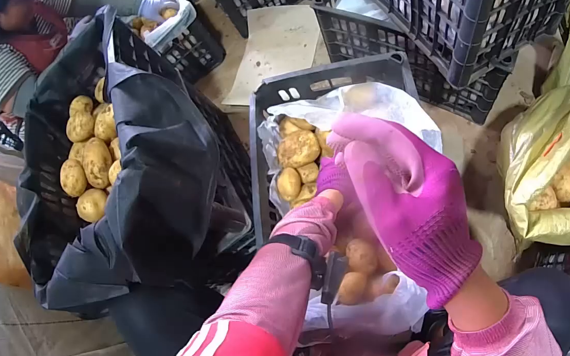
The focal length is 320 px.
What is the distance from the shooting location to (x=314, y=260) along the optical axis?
0.39m

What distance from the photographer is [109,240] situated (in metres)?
0.34

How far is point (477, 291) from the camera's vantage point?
196 mm

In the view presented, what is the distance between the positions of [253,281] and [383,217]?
191 millimetres

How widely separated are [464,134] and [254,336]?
0.74 m

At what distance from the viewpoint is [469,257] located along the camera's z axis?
173 millimetres

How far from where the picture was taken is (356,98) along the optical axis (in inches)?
24.88

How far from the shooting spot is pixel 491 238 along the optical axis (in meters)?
0.65

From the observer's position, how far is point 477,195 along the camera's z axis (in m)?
0.69

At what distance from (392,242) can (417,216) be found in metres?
0.02

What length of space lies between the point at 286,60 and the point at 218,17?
0.47m

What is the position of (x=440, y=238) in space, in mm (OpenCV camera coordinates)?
(93, 38, 174)

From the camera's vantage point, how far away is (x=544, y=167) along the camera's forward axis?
342 millimetres

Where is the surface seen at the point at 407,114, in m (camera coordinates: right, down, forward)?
(0.218, -0.115, 0.531)

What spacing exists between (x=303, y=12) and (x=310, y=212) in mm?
838

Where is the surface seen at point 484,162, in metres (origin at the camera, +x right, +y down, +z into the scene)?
(0.509, -0.040, 0.697)

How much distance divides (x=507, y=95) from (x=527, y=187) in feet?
1.71

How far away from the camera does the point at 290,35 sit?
1.02 metres
